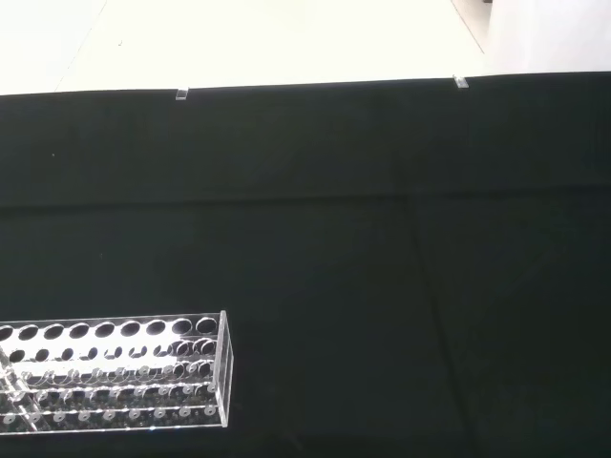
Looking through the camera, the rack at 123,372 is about 555 mm away.
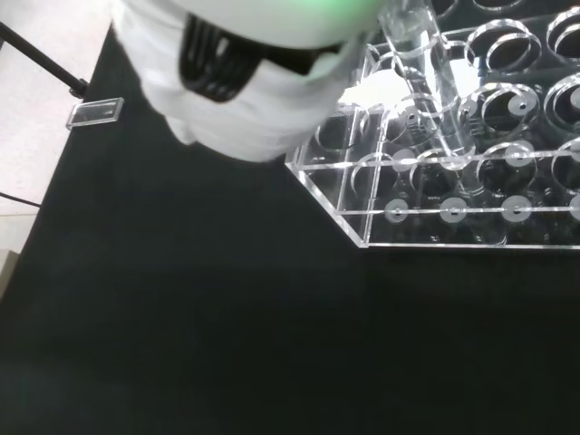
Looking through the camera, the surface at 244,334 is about 254 mm away.
